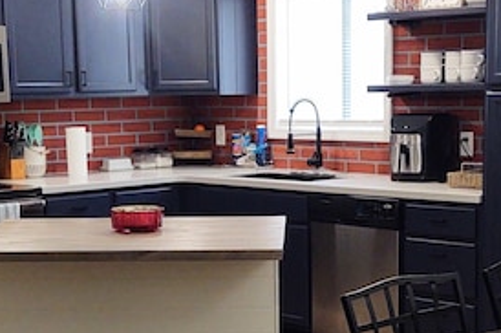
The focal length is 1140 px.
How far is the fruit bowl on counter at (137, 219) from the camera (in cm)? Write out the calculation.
Opposite edges: (110, 219), (163, 219)
True size: about 19.2 cm
Size in pixels = 163 - 110 = 53 px
Depth = focal length * true size / size in pixels = 1140 * 19.2 / 53 = 413.0 cm
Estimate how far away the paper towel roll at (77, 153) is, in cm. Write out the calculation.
Opposite edges: (77, 126), (77, 180)
True size: about 30.5 cm
Size in pixels = 180 - 126 = 54 px
Depth = focal length * true size / size in pixels = 1140 * 30.5 / 54 = 643.9 cm
